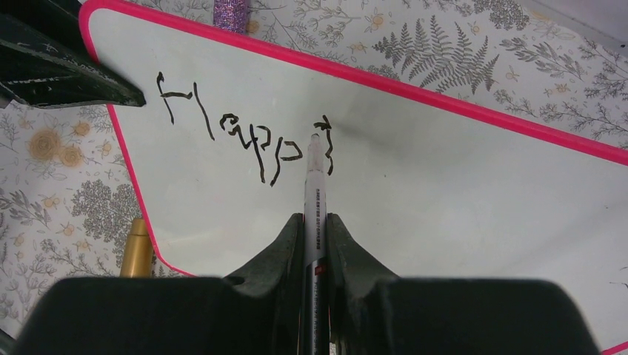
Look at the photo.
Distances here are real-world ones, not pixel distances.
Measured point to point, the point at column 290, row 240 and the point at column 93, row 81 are 18.4 centimeters apart.
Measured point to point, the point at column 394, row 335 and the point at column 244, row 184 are 22.1 centimeters apart.
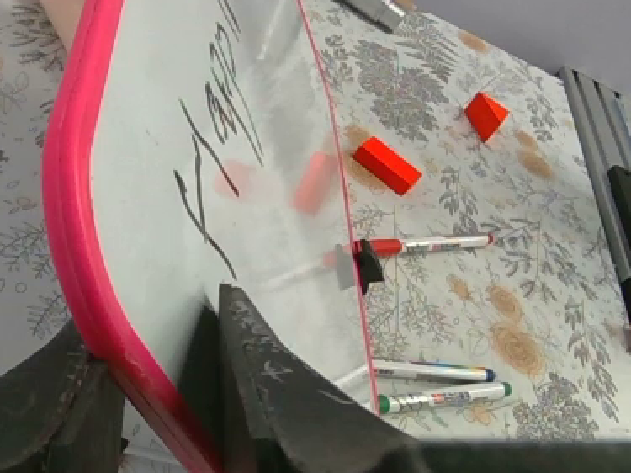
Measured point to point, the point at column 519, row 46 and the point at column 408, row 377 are 61.6 centimeters apart.
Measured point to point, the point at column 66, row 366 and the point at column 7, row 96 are 40.4 centimeters apart.
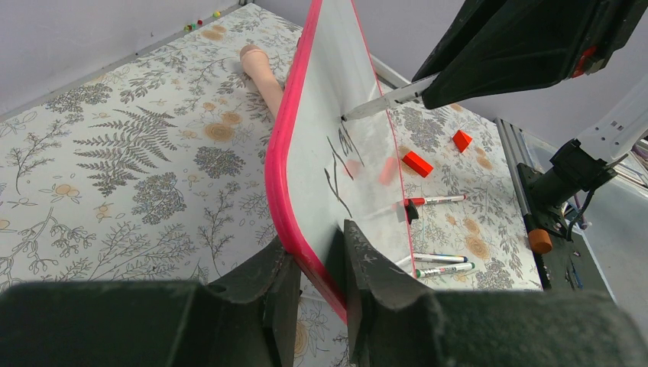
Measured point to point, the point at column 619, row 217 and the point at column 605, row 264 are 23.0 centimeters apart.
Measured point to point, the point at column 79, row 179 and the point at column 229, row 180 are 15.3 centimeters apart.
